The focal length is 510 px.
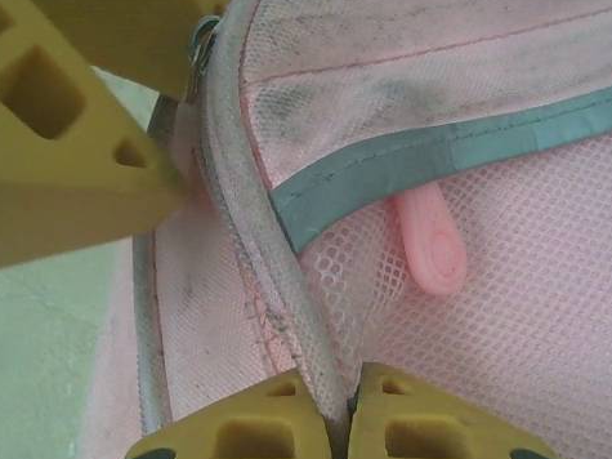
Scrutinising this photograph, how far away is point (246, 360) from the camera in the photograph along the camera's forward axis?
0.10 m

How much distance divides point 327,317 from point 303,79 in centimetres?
4.0

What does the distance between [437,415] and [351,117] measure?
0.164 feet

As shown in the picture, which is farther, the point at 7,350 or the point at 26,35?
the point at 7,350

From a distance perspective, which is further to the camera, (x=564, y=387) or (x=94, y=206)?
(x=564, y=387)

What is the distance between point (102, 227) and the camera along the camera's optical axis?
0.08 m

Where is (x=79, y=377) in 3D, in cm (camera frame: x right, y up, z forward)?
(-9.5, -6.2, 22.2)

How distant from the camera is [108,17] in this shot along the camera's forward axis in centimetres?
10.6

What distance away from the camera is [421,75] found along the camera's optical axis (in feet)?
0.32

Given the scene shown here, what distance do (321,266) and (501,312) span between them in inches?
1.89

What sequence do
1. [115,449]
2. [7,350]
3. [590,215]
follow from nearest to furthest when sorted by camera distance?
[590,215]
[115,449]
[7,350]

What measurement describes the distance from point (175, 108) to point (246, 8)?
4.0cm

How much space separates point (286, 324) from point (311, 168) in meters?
0.03

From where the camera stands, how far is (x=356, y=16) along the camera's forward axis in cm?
9.2

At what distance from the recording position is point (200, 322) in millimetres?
102

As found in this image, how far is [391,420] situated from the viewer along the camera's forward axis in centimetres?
7.2

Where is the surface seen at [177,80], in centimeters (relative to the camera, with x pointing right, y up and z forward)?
(-2.9, 3.3, 11.4)

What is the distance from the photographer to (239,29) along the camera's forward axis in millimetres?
80

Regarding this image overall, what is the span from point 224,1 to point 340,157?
5.0 cm

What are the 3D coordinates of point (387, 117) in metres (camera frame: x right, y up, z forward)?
(0.015, 0.020, 0.092)

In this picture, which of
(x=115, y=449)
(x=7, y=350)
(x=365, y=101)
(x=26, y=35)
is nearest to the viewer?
(x=26, y=35)

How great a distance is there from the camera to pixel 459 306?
0.341ft

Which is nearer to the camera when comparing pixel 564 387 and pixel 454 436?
pixel 454 436
